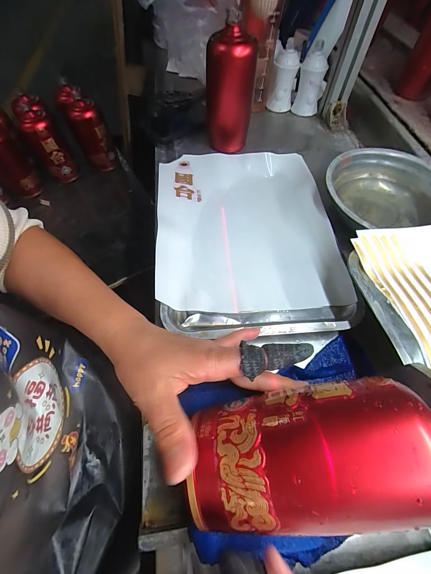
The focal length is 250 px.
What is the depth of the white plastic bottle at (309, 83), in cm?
53.9
